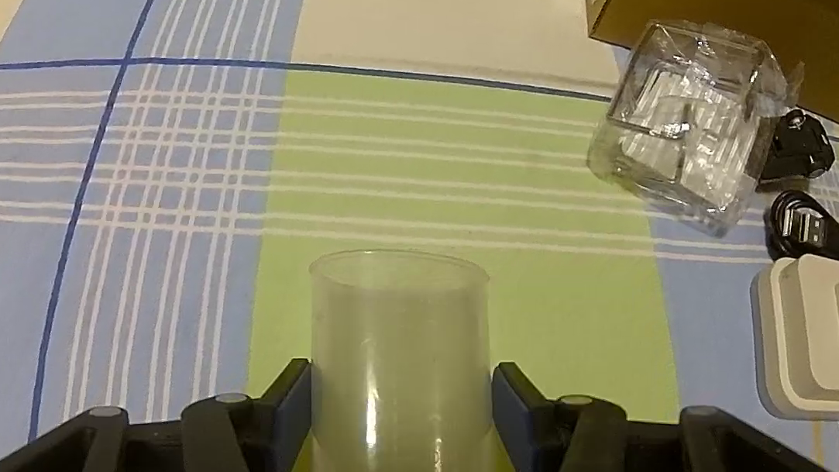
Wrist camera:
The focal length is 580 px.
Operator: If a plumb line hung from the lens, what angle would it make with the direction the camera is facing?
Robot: 26 degrees
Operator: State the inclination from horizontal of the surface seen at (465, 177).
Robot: 0 degrees
